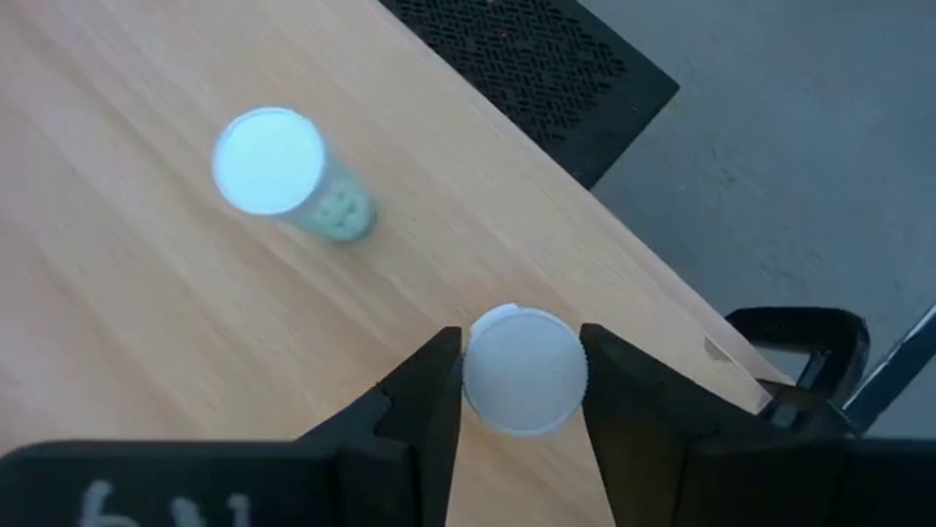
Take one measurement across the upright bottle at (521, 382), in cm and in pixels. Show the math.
Actual size: about 2.7 cm
Endpoints: (509, 434), (540, 310)
Size in pixels = sqrt((540 - 509)^2 + (434 - 310)^2) = 128 px
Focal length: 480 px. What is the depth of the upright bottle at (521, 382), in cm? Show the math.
Distance from the camera = focal length * actual size / size in pixels = 480 * 2.7 / 128 = 10.1 cm
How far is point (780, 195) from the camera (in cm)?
115.2
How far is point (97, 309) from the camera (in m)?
0.168
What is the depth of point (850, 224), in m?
1.142
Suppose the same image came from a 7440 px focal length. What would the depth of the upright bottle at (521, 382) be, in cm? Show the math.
Distance from the camera = focal length * actual size / size in pixels = 7440 * 2.7 / 128 = 156.9 cm
